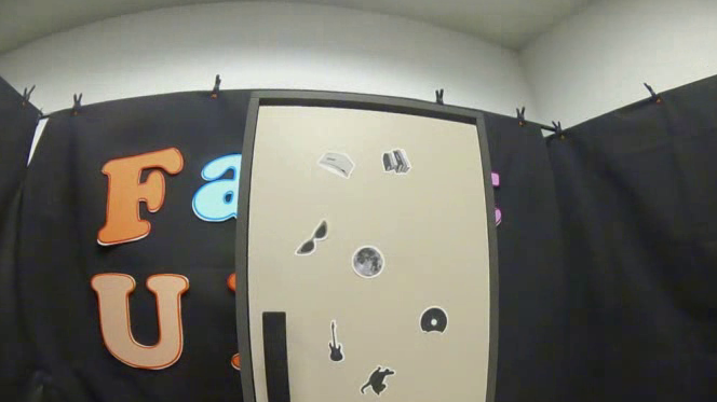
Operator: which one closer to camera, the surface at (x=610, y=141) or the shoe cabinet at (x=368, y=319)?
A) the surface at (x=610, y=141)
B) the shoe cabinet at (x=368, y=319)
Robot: B
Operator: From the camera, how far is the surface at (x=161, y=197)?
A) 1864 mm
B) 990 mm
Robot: B
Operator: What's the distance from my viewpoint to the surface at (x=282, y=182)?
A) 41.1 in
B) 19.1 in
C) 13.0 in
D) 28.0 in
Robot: B
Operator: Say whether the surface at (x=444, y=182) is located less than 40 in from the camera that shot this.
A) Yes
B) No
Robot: A
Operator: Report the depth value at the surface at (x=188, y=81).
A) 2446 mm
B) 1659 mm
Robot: B
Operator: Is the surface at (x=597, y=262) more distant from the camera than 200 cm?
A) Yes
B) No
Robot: B
